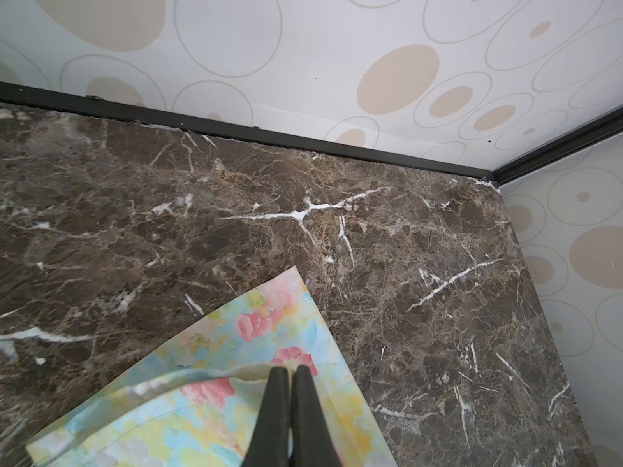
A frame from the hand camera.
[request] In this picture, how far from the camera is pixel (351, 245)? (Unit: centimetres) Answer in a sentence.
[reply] Seen from the camera, pixel (351, 245) lies at a depth of 36.6 cm.
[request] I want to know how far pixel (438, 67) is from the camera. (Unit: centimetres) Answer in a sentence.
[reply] Relative to the camera, pixel (438, 67) sits at a depth of 35.2 cm.
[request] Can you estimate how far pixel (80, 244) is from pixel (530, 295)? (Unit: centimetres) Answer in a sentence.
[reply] The estimated distance from pixel (80, 244) to pixel (530, 295) is 70.3 cm.
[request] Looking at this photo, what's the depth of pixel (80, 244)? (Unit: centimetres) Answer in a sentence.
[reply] Measured from the camera, pixel (80, 244) is 21.9 cm away.
